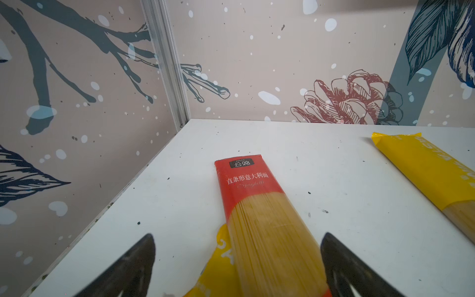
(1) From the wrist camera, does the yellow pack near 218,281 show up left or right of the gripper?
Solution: left
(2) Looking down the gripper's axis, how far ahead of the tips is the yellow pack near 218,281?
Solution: 2.5 centimetres
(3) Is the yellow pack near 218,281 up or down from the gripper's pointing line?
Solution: down
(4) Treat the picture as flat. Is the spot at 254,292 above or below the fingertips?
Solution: below
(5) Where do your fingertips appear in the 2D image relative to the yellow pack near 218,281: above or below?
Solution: above
